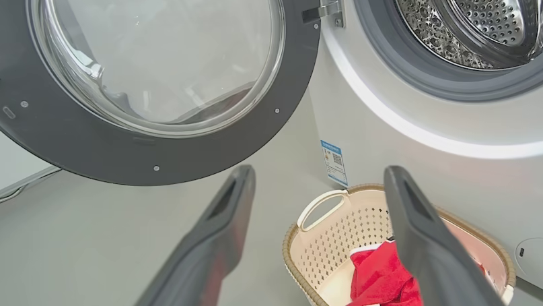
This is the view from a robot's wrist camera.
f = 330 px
The distance between the lens and the spot at pixel (536,278) is 0.43 metres.
The depth of the spot at pixel (70,185) is 1.07 metres.
Seen from the camera, the spot at pixel (82,90) lies at a depth of 0.38 metres.
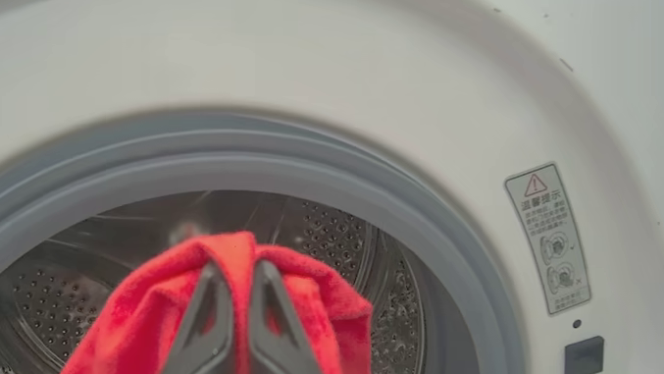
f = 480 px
The distance between the lens and the spot at pixel (132,91) is 0.16 metres.
The depth of the spot at pixel (274,6) is 0.17 metres.
Seen from the camera, the spot at pixel (279,89) lies at a depth of 0.18 metres.
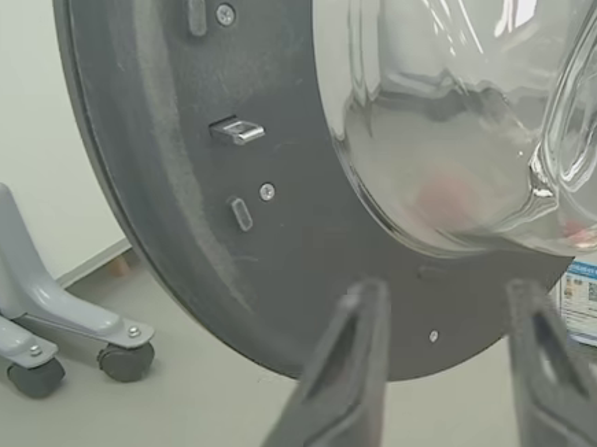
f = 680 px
The distance between the lens and the spot at pixel (320,189) is 0.30 metres.
The depth of the spot at pixel (50,442) is 0.80 metres.
Seen from the camera, the spot at pixel (168,328) lies at a depth of 0.94 metres.
